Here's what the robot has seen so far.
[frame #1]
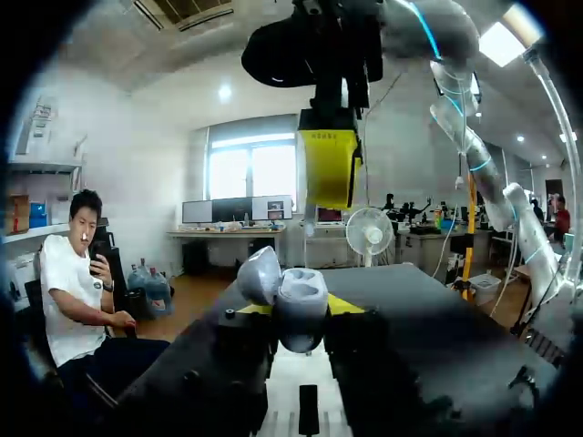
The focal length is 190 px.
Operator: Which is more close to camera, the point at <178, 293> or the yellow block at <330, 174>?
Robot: The yellow block at <330, 174>.
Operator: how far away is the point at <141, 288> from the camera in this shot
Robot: 1.34 meters.
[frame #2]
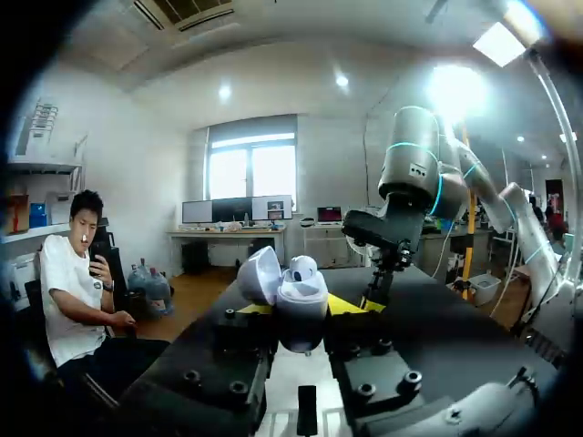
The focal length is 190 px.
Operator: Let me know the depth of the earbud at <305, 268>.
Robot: 0.11 meters.
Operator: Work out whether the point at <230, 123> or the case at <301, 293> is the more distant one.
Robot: The point at <230, 123>.
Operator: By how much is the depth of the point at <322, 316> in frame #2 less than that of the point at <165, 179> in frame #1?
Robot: 2.22 meters.
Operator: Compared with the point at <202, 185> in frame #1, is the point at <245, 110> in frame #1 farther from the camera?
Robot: No.
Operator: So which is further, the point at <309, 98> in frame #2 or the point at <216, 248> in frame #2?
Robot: The point at <216, 248> in frame #2.
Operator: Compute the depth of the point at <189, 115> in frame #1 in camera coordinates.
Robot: 2.30 meters.
